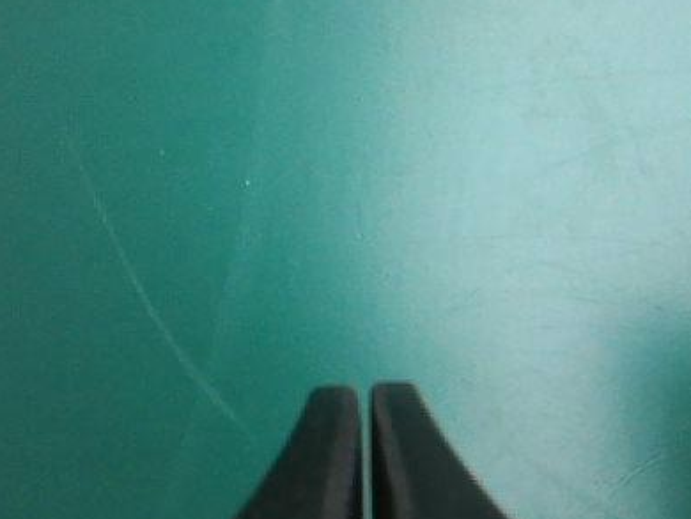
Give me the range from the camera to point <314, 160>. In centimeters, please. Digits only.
28.5

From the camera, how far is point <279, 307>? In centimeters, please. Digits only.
28.3

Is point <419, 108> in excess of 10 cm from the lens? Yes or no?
yes

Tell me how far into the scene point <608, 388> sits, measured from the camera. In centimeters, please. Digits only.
28.1

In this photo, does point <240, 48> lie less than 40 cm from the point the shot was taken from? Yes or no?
yes

